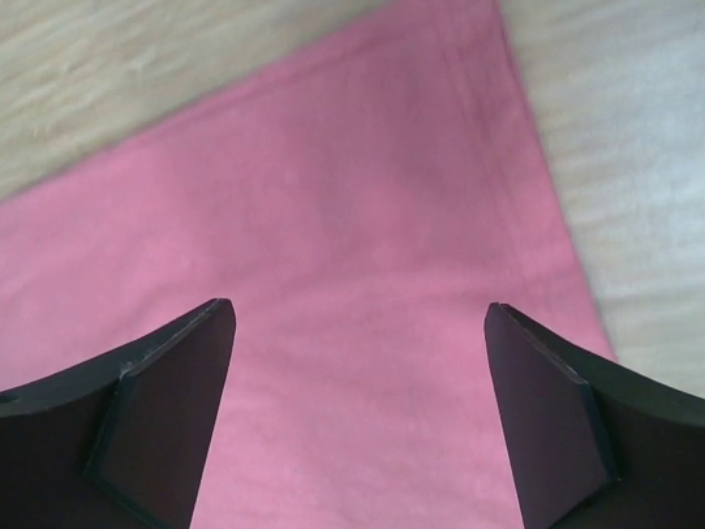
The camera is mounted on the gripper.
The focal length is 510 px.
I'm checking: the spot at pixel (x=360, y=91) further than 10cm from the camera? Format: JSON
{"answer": true}
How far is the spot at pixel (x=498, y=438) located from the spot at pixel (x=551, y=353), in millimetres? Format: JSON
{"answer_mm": 156}
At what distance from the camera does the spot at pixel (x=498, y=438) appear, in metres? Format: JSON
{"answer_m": 0.24}
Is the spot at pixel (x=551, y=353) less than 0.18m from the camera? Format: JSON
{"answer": true}
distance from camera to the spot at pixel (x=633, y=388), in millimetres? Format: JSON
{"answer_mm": 81}
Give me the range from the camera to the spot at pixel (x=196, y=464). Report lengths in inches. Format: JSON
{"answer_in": 5}
